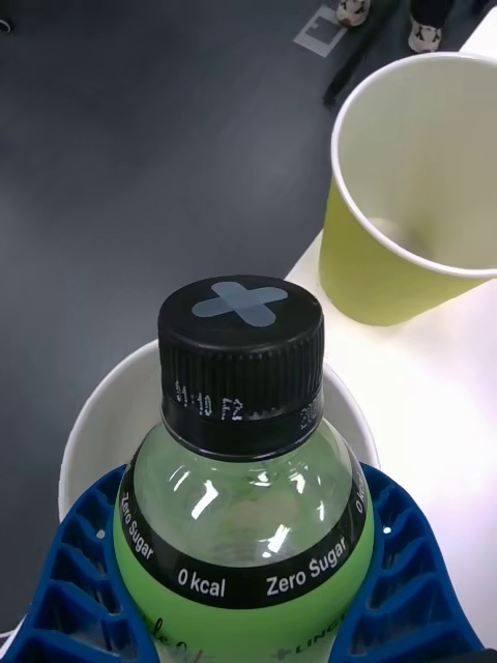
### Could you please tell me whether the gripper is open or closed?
Closed around a bottle

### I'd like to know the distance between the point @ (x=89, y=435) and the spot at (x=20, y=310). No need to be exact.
roughly 4 feet

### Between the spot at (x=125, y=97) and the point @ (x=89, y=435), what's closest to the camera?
the point @ (x=89, y=435)

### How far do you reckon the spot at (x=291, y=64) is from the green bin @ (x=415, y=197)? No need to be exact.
roughly 5 feet

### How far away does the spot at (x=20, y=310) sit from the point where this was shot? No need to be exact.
roughly 4 feet

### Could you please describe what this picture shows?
A blue gripper is around a bottle of green drink with a black cap, with a white round container behind it, a yellow-green cup on a white surface to the right, and a dark floor below.

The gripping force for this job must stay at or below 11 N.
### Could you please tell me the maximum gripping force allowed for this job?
11 N

